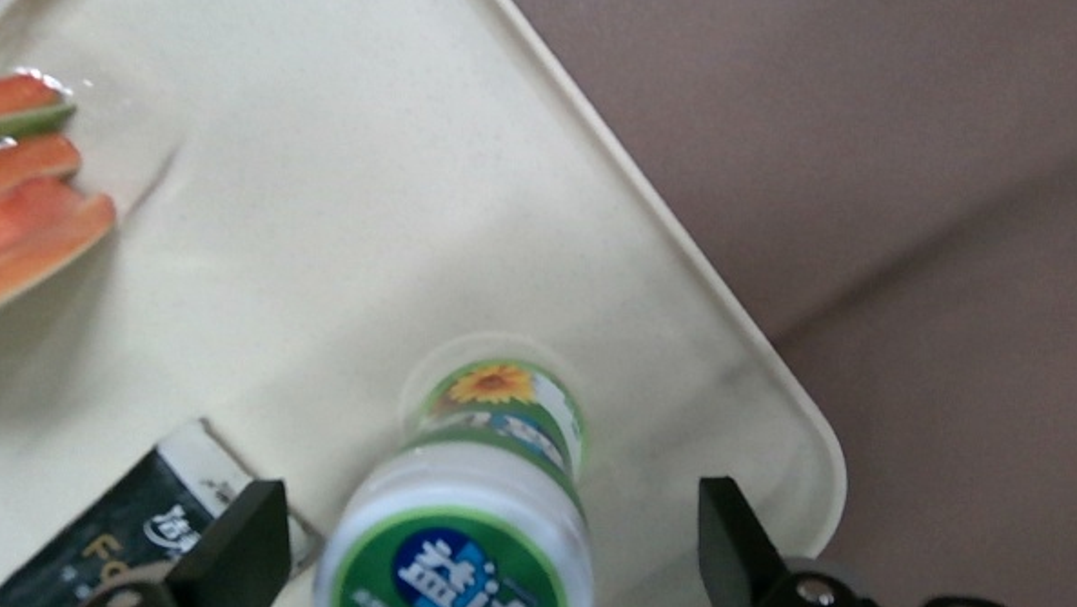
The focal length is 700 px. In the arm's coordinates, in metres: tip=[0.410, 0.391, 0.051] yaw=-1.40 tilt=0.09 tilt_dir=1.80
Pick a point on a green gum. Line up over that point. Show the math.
Green gum: pixel (473, 535)
Going straight down, the gripper lands at: (499, 485)
Error right in the picture ≈ 0.000 m
Error up in the picture ≈ 0.004 m
Picture right, in the arm's axes = (cos(yaw), sin(yaw)) = (cos(-1.40), sin(-1.40)) = (0.170, -0.985)
Picture up, in the arm's axes = (-sin(yaw), cos(yaw)) = (0.985, 0.170)
Move = error right × picture right + error up × picture up = 0.000 × (0.170, -0.985) + 0.004 × (0.985, 0.170) = (0.004, 0.001) m
New position = tip + move = (0.410, 0.391) + (0.004, 0.001) = (0.414, 0.392) m
Distance to move = √(0.004² + 0.001²) = 0.004 m
Lined up already (within 0.02 m)? 0.004 < 0.02, so yes
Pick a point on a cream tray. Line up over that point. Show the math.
Cream tray: pixel (409, 135)
Going straight down, the gripper lands at: (499, 485)
Error right in the picture ≈ -0.032 m
Error up in the picture ≈ 0.079 m
Picture right, in the arm's axes = (cos(yaw), sin(yaw)) = (cos(-1.40), sin(-1.40)) = (0.170, -0.985)
Picture up, in the arm's axes = (-sin(yaw), cos(yaw)) = (0.985, 0.170)
Move = error right × picture right + error up × picture up = -0.032 × (0.170, -0.985) + 0.079 × (0.985, 0.170) = (0.072, 0.045) m
New position = tip + move = (0.410, 0.391) + (0.072, 0.045) = (0.482, 0.436) m
Distance to move = √(0.072² + 0.045²) = 0.085 m
Lined up already (within 0.02 m)? 0.085 ≥ 0.02, so no
